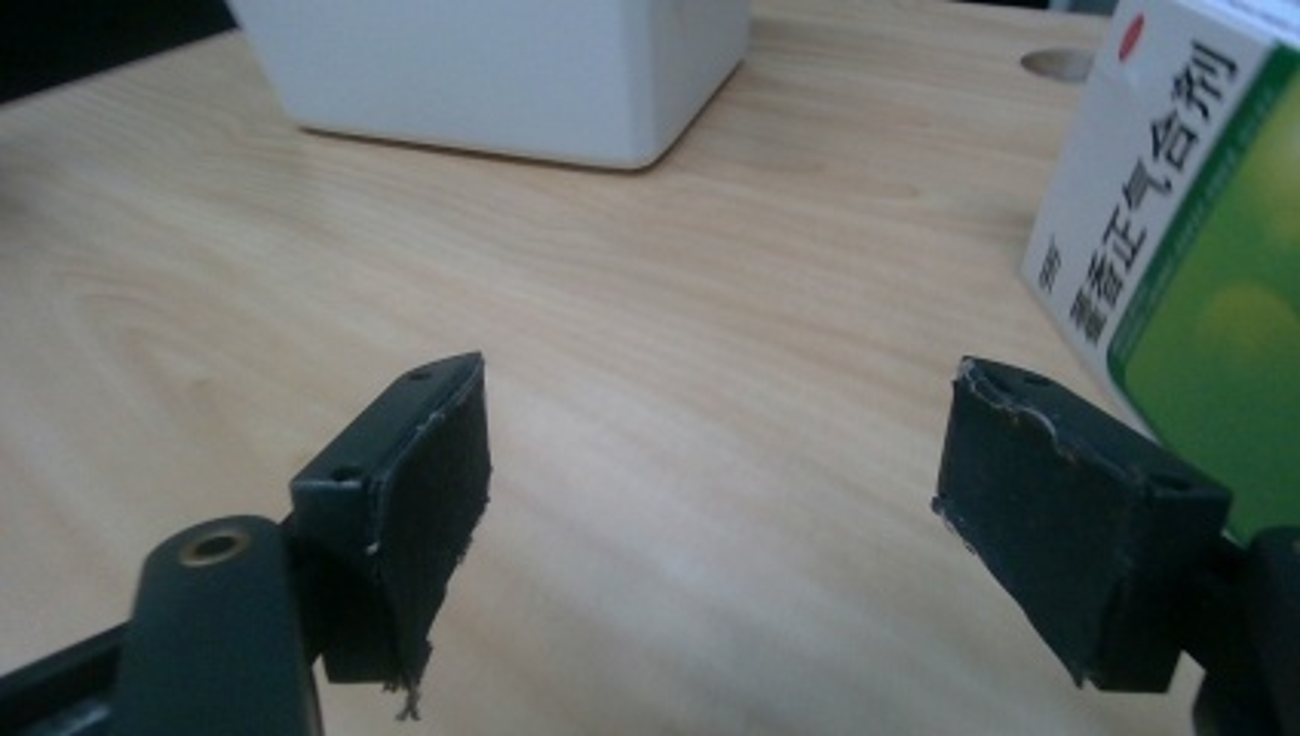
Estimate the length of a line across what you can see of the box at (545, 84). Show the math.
True size ≈ 22.5 cm
Opposite edges: (274, 84), (718, 84)
Apparent size = 718 - 274 = 444 px
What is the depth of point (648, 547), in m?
0.163
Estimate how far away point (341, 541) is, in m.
0.066
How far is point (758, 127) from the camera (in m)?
0.327
